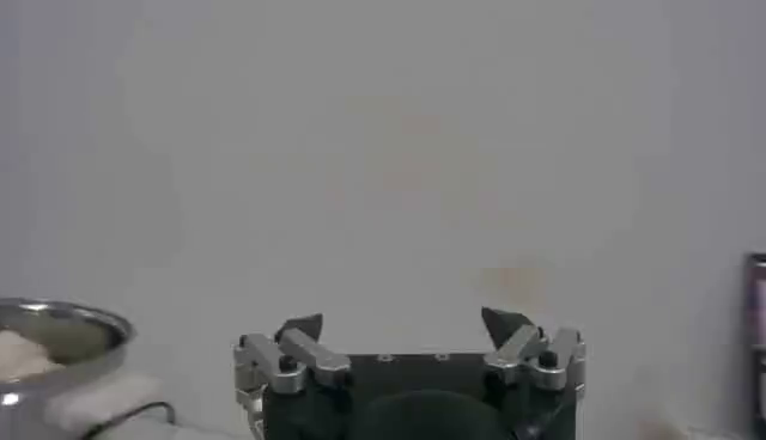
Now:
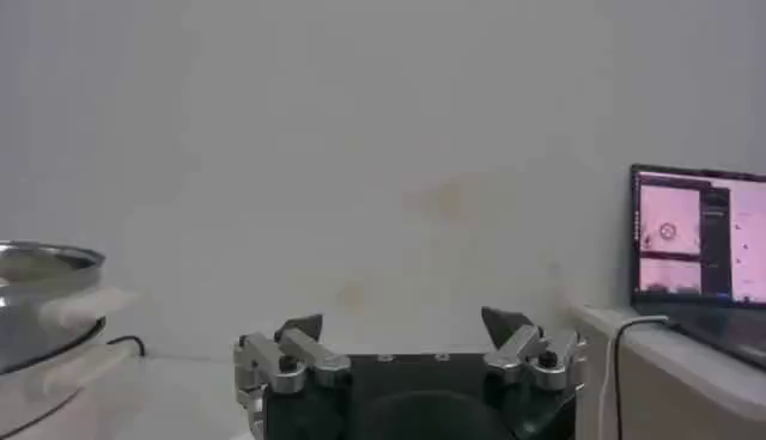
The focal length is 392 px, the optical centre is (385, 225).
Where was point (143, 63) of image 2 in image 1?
[208, 120]
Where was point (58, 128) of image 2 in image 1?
[123, 179]
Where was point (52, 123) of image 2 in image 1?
[119, 175]
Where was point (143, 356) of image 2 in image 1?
[171, 424]
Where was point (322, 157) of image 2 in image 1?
[379, 224]
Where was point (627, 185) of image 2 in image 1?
[747, 281]
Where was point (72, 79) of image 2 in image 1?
[143, 133]
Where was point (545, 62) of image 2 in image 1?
[639, 132]
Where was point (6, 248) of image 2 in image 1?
[43, 307]
